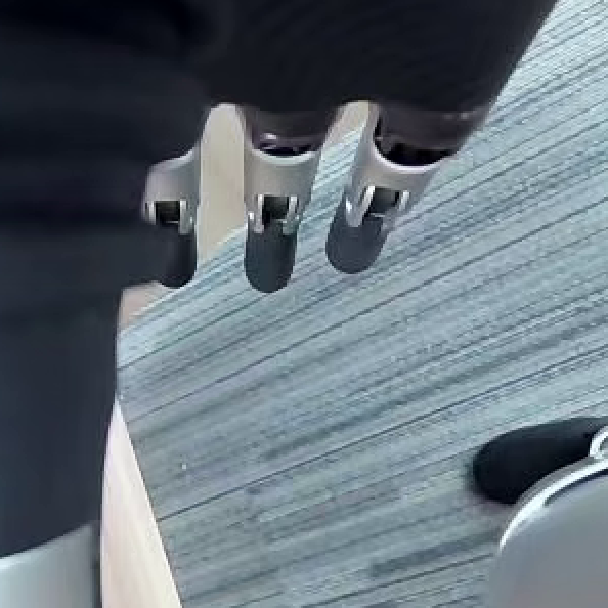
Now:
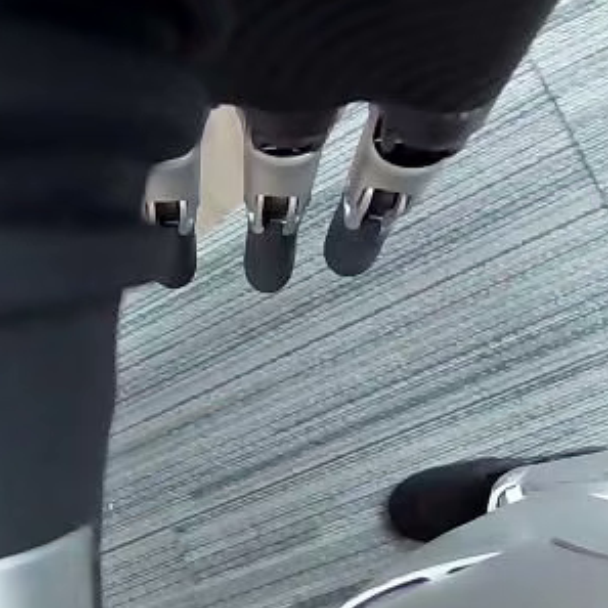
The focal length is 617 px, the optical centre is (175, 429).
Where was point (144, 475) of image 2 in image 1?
[217, 437]
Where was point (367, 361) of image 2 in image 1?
[453, 317]
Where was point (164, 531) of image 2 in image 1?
[237, 492]
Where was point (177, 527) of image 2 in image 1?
[250, 487]
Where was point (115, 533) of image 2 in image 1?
[188, 493]
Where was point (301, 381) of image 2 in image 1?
[382, 339]
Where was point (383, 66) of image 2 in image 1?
on the gripper
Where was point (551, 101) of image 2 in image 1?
out of view
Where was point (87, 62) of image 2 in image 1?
on the gripper
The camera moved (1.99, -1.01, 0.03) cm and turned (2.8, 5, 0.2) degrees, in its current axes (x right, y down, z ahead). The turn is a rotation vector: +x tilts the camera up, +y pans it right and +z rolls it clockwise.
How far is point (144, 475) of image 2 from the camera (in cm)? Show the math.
Match in image 1: (217, 437)
Lens distortion: small
Corrected for the turn = (217, 437) rotated by (-2.8, -5, -0.2) degrees = (163, 467)
Parallax in x = 163 - 144 = 19 px
Pixels from centre = 163 - 175 = -12 px
Depth = (focal length * move right - pixels from centre * move ahead) / parallax = (617 * 1.99 - (-12) * 0.03) / 19 = (1227.83 - (-0.36)) / 19 = 1228.19 / 19 = 64.6 cm
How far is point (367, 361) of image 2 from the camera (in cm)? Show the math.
Match in image 1: (453, 317)
Lens distortion: small
Corrected for the turn = (453, 317) rotated by (-2.8, -5, -0.2) degrees = (388, 350)
Parallax in x = 388 - 367 = 21 px
Pixels from centre = 388 - 175 = 213 px
Depth = (focal length * move right - pixels from centre * move ahead) / parallax = (617 * 1.99 - 213 * 0.03) / 21 = (1227.83 - 6.39) / 21 = 1221.44 / 21 = 58.2 cm
